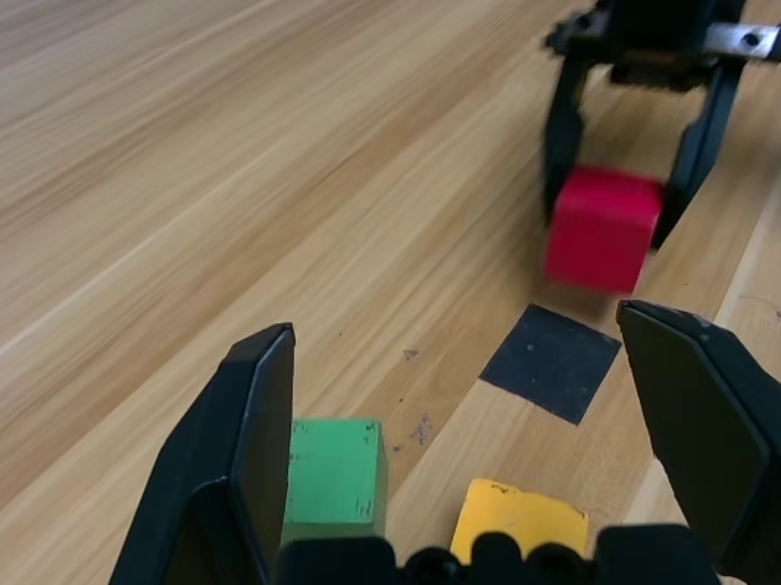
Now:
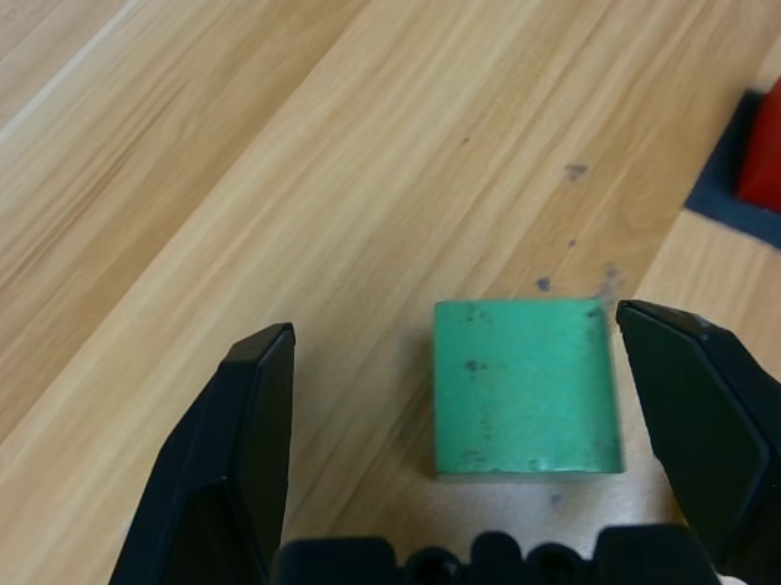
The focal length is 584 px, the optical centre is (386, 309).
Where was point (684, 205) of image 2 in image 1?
[479, 376]
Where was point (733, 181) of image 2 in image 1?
[513, 361]
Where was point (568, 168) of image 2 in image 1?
[405, 352]
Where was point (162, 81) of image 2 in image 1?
[148, 292]
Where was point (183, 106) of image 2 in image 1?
[158, 308]
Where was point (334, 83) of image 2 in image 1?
[260, 296]
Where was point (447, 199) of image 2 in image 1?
[322, 370]
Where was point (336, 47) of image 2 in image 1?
[265, 274]
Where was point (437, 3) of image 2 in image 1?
[336, 249]
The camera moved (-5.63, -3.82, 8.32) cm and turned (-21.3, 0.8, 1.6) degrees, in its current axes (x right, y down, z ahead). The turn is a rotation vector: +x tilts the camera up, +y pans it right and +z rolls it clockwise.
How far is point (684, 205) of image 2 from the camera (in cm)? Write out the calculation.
In image 1: (479, 376)
Lens distortion: small
Without the rotation = (479, 376) rotated by (21.3, -0.8, -1.6) degrees = (472, 153)
Parallax in x = 472 - 684 = -212 px
Pixels from centre = 472 - 386 = 86 px
Depth = (focal length * move right - pixels from centre * move ahead) / parallax = (584 * (-5.63) - 86 * 8.32) / (-212) = (-3287.92 - 715.52) / (-212) = -4003.44 / (-212) = 18.9 cm
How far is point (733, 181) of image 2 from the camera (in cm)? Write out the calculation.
In image 1: (513, 361)
Lens distortion: small
Without the rotation = (513, 361) rotated by (21.3, -0.8, -1.6) degrees = (507, 136)
Parallax in x = 507 - 733 = -226 px
Pixels from centre = 507 - 386 = 121 px
Depth = (focal length * move right - pixels from centre * move ahead) / parallax = (584 * (-5.63) - 121 * 8.32) / (-226) = (-3287.92 - 1006.72) / (-226) = -4294.64 / (-226) = 19.0 cm
